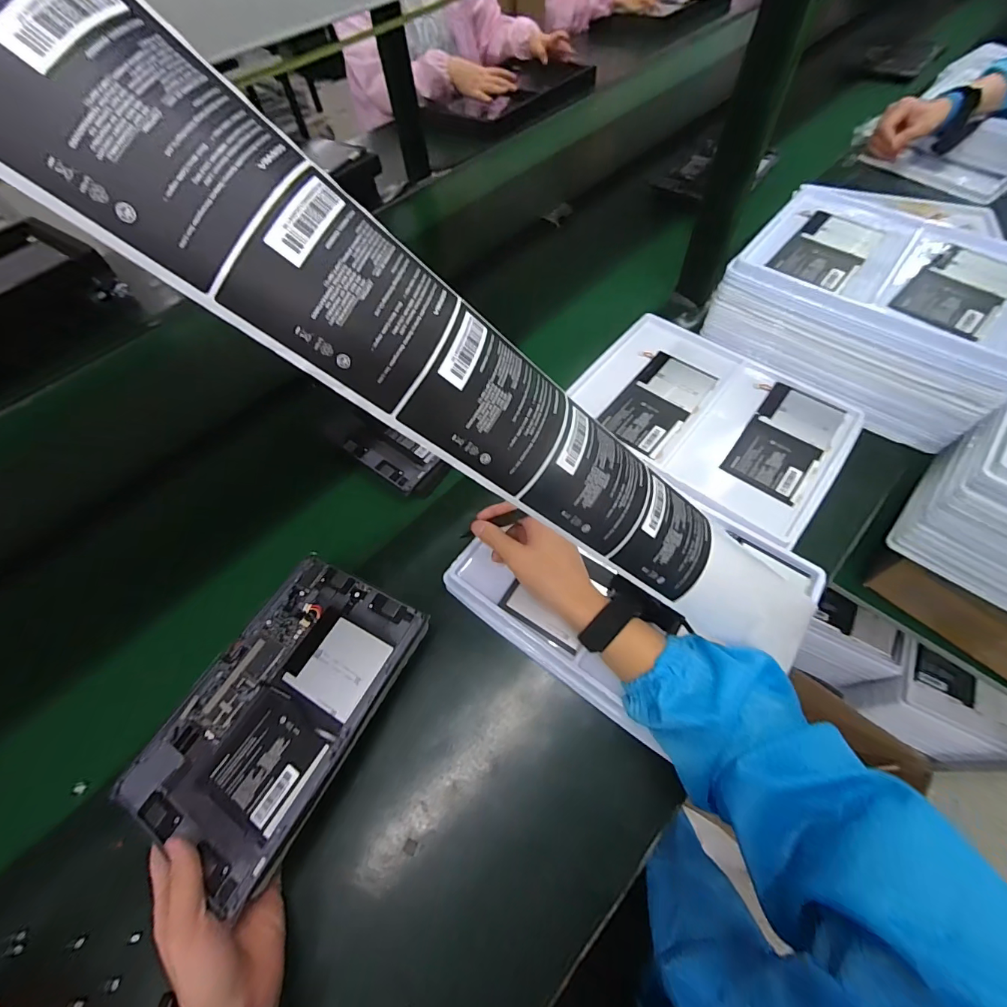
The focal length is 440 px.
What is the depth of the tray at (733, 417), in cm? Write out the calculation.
Endpoints: (587, 369), (829, 489)
Physical size ≈ 35.2 cm
Size in the image = √((829 − 587)² + (489 − 369)²) = 270 px
Distance from the camera = focal length × physical size ÷ size in the image = 440 × 35.2 ÷ 270 = 57.4 cm
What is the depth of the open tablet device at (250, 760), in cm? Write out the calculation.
Endpoints: (426, 616), (206, 897)
Physical size ≈ 33.0 cm
Size in the image = √((426 − 206)² + (897 − 616)²) = 357 px
Distance from the camera = focal length × physical size ÷ size in the image = 440 × 33.0 ÷ 357 = 40.7 cm
